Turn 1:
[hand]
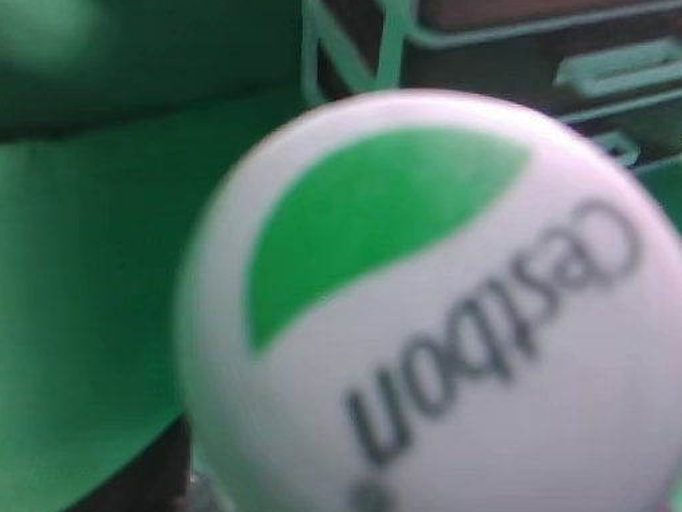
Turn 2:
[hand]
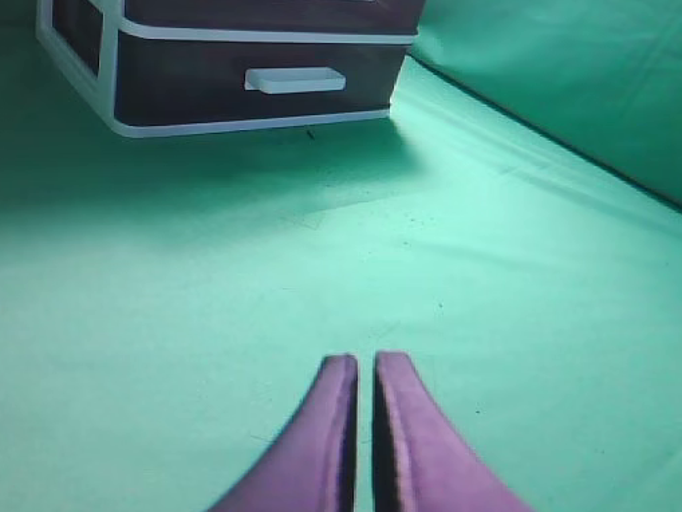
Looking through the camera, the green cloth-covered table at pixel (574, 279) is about 59.4cm away.
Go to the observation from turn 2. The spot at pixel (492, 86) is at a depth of 91.0cm.
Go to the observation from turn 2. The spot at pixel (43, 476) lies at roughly 32.3cm from the camera.
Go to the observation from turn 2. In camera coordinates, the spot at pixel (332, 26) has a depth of 65.2cm.
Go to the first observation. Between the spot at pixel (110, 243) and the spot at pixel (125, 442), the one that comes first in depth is the spot at pixel (125, 442).
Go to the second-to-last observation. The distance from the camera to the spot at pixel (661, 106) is 57.6cm.
